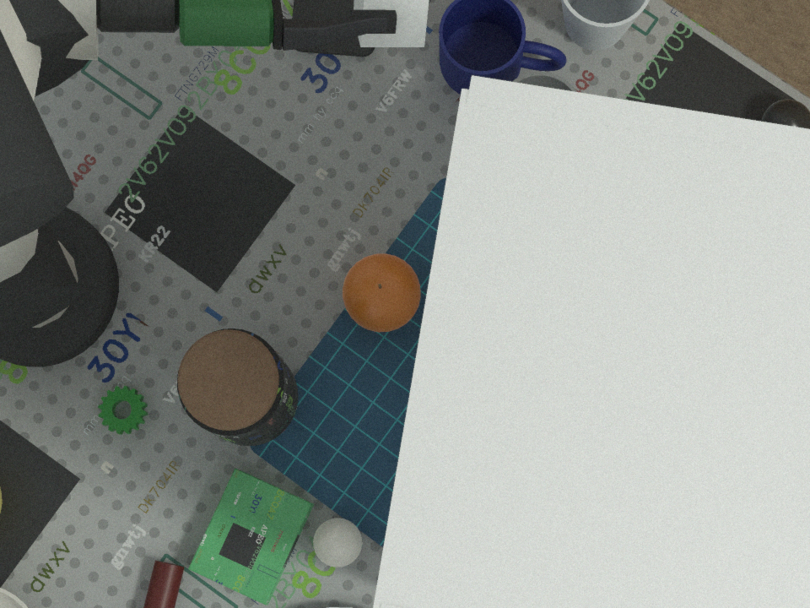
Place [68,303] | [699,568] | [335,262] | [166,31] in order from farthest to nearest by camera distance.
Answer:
[335,262] → [68,303] → [166,31] → [699,568]

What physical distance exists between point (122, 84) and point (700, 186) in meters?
0.806

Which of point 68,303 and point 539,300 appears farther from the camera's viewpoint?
point 68,303

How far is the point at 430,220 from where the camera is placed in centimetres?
146.8

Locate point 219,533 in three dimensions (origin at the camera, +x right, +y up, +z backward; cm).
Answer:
(-15.1, -18.6, -140.9)

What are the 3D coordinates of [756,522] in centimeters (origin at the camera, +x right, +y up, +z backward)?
(15.7, -9.7, -77.3)

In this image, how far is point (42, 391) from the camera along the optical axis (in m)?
1.457

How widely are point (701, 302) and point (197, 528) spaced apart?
2.434ft

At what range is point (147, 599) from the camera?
1.410 metres

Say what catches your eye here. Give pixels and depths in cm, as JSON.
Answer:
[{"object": "jar", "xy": [237, 387], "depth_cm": 129.9}, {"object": "box", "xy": [251, 536], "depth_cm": 140.8}]

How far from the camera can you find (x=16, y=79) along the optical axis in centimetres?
104.8

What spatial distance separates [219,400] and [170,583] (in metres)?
0.196

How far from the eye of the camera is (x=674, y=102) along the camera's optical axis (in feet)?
4.854

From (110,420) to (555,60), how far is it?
0.474 meters

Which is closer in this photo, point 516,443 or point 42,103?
point 516,443

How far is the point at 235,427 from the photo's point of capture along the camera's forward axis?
1296mm

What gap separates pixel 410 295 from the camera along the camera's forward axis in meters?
1.409

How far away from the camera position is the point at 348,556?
54.96 inches
